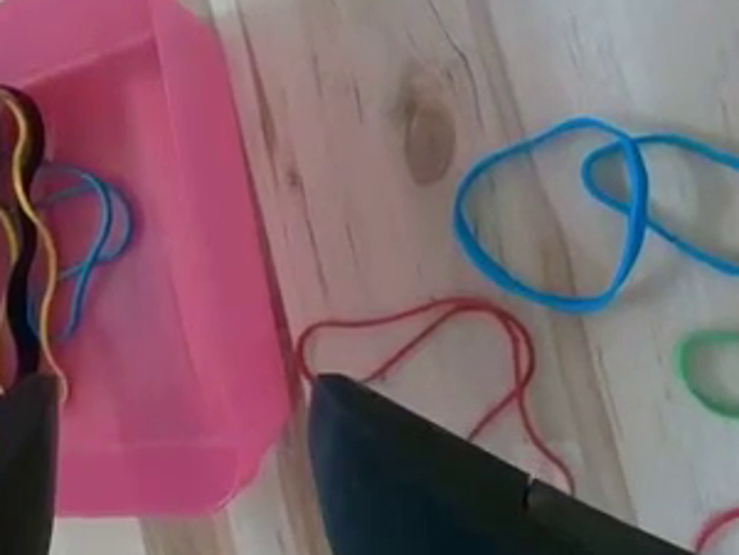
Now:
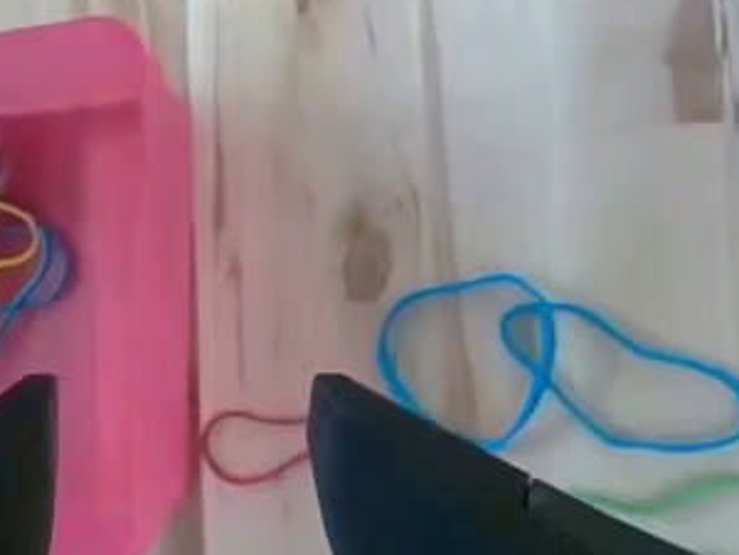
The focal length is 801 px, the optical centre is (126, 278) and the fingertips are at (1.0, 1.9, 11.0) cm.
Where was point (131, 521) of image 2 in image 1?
[233, 452]
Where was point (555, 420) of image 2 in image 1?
[663, 260]
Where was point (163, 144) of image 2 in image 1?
[195, 70]
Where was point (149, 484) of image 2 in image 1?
[241, 415]
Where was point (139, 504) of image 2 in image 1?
[235, 435]
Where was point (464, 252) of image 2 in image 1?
[528, 107]
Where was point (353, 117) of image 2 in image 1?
out of view
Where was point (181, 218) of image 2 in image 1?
[228, 143]
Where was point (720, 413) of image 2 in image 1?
out of view
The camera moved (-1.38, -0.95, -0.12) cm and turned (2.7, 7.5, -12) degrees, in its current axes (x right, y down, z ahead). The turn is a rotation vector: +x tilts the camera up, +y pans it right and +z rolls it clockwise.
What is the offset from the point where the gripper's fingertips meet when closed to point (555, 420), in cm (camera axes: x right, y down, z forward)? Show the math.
Match in image 1: (663, 260)
Lens distortion: small
Corrected for the turn = (663, 260) rotated by (-2.7, -7.5, 12) degrees = (514, 391)
Shift in x = 514 - 555 = -41 px
Pixels from centre = 514 - 126 = 388 px
Depth = (focal length * move right - pixels from centre * move ahead) / shift = (801 * (-1.38) - 388 * (-0.12)) / (-41) = (-1105.38 - (-46.56)) / (-41) = -1058.82 / (-41) = 25.8 cm
Right of the camera = (x - centre x) * depth / focal length = (555 - 126) * 25.8 / 801 = 13.8 cm
Down from the camera = (y - centre y) * depth / focal length = (420 - 278) * 25.8 / 801 = 4.6 cm
From the fingertips = (right, down, depth) - fingertips = (13.8, 4.6, 25.8) - (1.0, 1.9, 11.0) = (12.8, 2.7, 14.8) cm
If I closed now, would that point be between the fingertips? no
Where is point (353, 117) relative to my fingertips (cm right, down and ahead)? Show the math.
Match in image 1: out of view, so can't triangulate
Depth: about 29.3 cm
Right of the camera = (x - centre x) * depth / focal length = (353 - 126) * 29.3 / 801 = 8.3 cm
Down from the camera = (y - centre y) * depth / focal length = (117 - 278) * 29.3 / 801 = -5.9 cm
From the fingertips = (right, down, depth) - fingertips = (8.3, -5.9, 29.3) - (1.0, 1.9, 11.0) = (7.3, -7.8, 18.3) cm
If I closed now, would that point be between the fingertips? no
